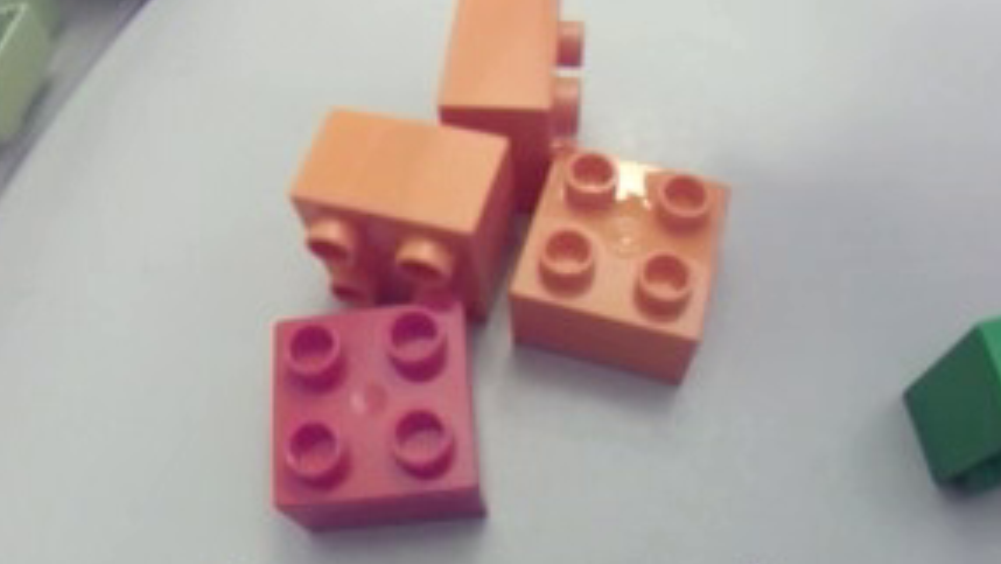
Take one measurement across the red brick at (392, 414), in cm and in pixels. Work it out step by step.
Physical span ≈ 3.0 cm
Edge pixels: (274, 425), (469, 408)
Span in the image = √((469 − 274)² + (425 − 408)²) = 196 px
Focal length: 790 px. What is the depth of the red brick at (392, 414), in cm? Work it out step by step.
Depth = focal length × physical span / span in the image = 790 × 3.0 / 196 = 12.1 cm
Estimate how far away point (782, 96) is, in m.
0.161
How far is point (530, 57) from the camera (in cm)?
12.7
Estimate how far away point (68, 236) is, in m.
0.158
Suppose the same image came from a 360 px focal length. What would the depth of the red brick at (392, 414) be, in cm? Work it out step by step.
Depth = focal length × physical span / span in the image = 360 × 3.0 / 196 = 5.5 cm
